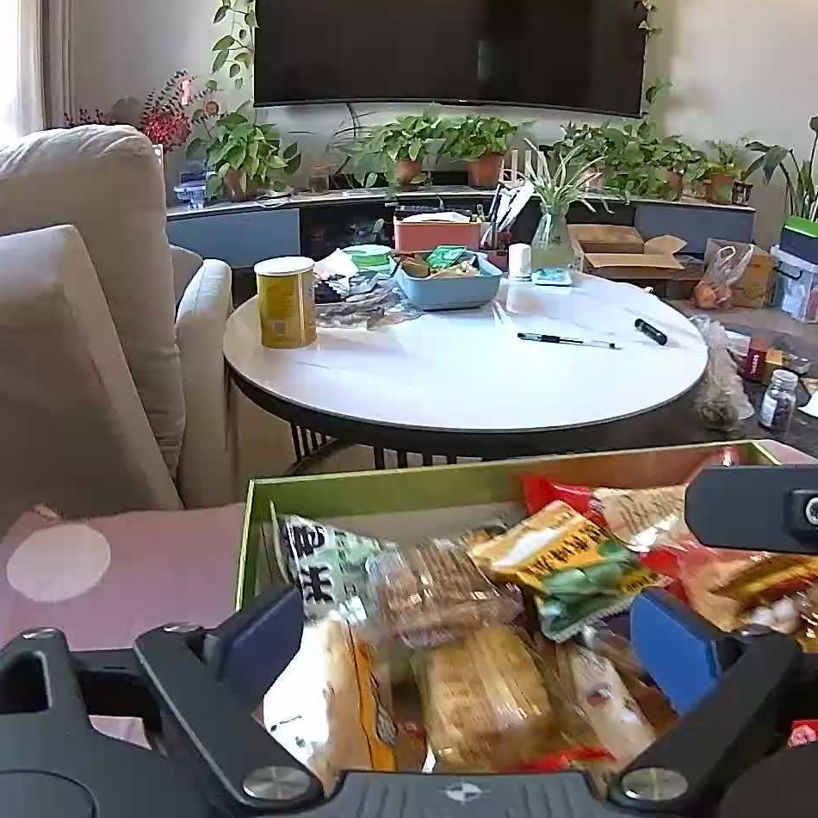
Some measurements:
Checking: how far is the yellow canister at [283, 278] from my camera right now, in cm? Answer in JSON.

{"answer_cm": 83}

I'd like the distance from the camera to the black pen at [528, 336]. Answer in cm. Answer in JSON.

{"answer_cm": 93}

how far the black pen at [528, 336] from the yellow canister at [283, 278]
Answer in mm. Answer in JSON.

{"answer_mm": 356}

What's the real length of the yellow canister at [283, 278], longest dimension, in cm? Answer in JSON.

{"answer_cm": 13}

